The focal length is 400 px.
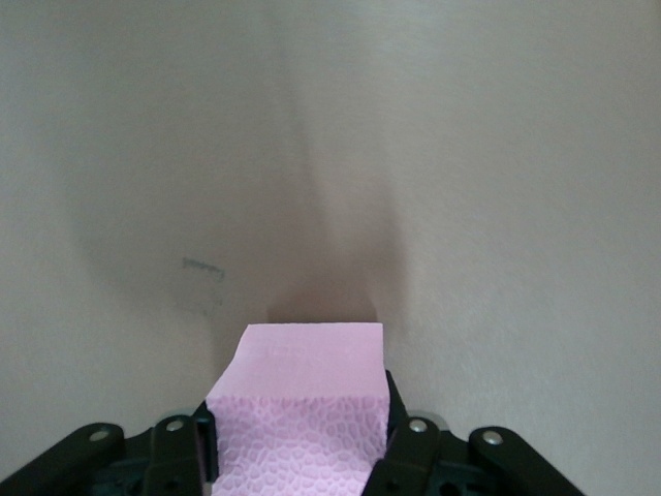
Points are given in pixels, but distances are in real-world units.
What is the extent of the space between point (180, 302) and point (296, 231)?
64 millimetres

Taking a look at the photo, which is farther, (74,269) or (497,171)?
(74,269)

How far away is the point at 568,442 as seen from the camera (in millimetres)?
183

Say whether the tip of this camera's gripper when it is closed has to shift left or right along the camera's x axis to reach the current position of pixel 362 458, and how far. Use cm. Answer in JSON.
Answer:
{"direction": "right", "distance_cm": 1.9}

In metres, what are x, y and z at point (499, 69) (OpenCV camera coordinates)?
(0.066, -0.073, 0.158)

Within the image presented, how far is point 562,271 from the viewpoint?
17.0 cm

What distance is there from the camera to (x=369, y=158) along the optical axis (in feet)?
0.55

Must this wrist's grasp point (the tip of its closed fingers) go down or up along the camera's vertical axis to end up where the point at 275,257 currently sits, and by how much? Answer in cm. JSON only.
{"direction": "up", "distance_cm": 6.0}

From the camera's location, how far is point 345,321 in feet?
0.59

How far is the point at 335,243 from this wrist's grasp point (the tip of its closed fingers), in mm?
68

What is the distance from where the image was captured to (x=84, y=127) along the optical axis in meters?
0.17

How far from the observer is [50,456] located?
100 millimetres

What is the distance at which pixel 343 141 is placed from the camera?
0.547ft

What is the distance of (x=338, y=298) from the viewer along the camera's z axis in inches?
7.02

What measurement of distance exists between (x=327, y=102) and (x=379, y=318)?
95 millimetres

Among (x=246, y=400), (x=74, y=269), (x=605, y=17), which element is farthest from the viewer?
(x=74, y=269)

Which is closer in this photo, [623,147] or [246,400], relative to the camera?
[246,400]

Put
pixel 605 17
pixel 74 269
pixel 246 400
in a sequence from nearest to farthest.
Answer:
pixel 246 400
pixel 605 17
pixel 74 269

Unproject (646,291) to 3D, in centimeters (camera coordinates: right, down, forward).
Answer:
(13.3, 1.7, 16.9)

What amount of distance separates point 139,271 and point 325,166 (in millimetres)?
98

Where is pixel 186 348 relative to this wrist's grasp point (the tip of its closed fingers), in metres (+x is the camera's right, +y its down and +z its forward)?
(-0.059, -0.017, 0.024)

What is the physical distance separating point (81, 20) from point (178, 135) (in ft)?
0.20

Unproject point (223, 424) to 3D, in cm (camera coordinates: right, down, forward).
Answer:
(-3.4, 5.2, 12.1)

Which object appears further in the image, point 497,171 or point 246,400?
point 497,171

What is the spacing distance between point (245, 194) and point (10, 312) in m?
0.13

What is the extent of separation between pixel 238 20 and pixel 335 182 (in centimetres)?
7.6

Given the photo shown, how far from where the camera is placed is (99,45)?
0.17 m
